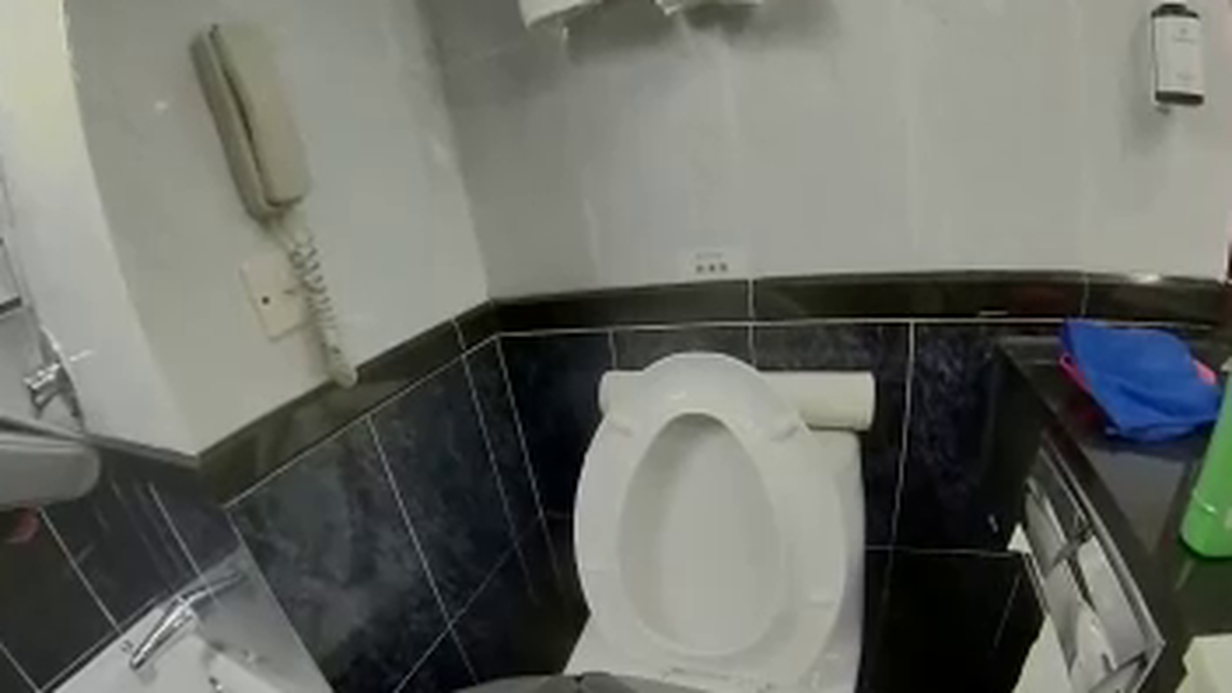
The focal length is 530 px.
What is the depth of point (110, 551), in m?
0.920
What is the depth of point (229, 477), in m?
0.513
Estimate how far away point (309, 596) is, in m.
0.609
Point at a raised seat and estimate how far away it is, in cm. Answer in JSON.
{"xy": [722, 516], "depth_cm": 66.1}
